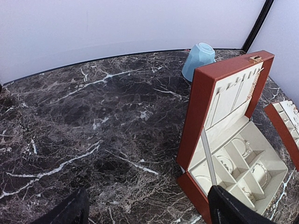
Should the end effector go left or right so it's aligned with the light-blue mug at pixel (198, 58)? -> Right
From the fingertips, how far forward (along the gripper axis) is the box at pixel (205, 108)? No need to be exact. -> 9 cm
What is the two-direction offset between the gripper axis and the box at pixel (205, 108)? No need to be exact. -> 6 cm to the right, 2 cm up
